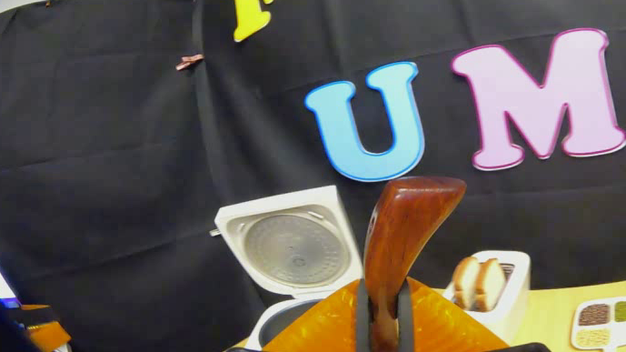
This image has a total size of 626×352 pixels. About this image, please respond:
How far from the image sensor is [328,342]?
8.5cm

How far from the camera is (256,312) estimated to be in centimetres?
114.4

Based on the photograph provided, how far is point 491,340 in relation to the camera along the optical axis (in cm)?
6.9

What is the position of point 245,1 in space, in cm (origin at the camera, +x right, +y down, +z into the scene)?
(-28.3, -68.4, 85.8)

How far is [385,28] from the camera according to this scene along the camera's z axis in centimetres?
64.7

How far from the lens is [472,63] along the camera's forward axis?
0.533 metres

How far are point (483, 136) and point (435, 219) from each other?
0.592 m

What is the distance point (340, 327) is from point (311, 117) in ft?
2.602

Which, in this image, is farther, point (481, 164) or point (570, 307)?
point (481, 164)

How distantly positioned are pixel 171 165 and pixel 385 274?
1159 mm

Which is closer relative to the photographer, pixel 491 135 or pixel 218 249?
pixel 491 135

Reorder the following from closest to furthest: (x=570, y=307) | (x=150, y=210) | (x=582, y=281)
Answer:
1. (x=570, y=307)
2. (x=582, y=281)
3. (x=150, y=210)

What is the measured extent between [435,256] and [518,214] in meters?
0.268

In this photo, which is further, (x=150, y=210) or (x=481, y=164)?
(x=150, y=210)

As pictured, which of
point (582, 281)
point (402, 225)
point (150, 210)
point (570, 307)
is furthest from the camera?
point (150, 210)

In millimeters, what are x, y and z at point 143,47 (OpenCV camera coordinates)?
(-762, -565, 976)

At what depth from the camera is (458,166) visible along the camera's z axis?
0.629 m

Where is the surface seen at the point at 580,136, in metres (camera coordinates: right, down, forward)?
(0.551, -0.081, 0.417)

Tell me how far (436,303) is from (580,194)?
0.630 metres

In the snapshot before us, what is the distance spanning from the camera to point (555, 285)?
0.519 metres

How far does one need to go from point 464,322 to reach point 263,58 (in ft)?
3.118

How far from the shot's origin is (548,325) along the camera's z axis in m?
0.358

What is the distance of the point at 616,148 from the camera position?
36.1 cm
